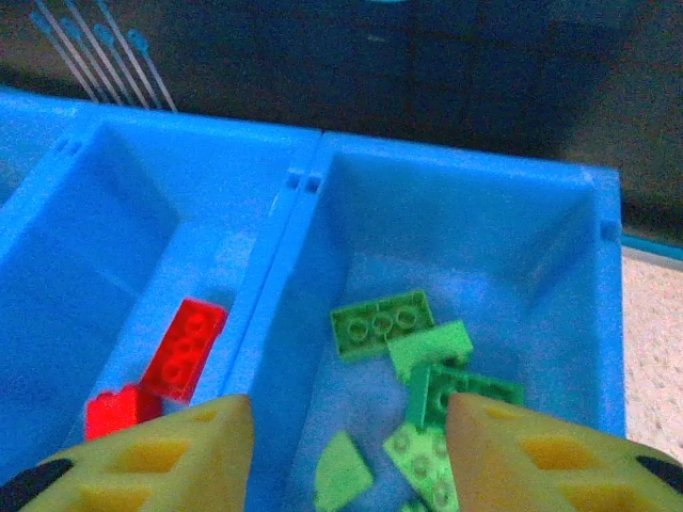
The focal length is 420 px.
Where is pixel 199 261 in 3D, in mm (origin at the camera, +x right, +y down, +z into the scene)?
(-114, 1, 330)

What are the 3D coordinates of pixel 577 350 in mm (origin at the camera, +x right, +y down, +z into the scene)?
(105, 40, 185)

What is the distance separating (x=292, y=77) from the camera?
0.315 metres

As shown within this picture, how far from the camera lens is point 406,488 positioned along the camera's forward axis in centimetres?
24.1

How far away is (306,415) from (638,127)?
0.877ft

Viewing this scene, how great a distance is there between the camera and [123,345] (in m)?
0.304

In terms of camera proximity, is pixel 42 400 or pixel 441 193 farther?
pixel 42 400

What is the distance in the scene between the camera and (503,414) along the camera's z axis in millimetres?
79

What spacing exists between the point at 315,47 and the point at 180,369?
0.233 meters

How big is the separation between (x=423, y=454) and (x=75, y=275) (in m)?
0.237

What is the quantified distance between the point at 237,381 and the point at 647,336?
262 millimetres

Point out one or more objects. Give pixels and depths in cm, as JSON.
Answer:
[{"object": "green bricks", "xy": [382, 320], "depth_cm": 27.5}]

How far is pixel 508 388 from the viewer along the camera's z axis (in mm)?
236

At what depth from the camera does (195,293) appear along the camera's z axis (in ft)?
1.041

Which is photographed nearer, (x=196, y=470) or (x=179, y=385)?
(x=196, y=470)

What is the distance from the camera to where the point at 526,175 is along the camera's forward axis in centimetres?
20.7

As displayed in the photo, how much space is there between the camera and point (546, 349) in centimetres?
22.6

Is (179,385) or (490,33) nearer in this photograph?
(490,33)
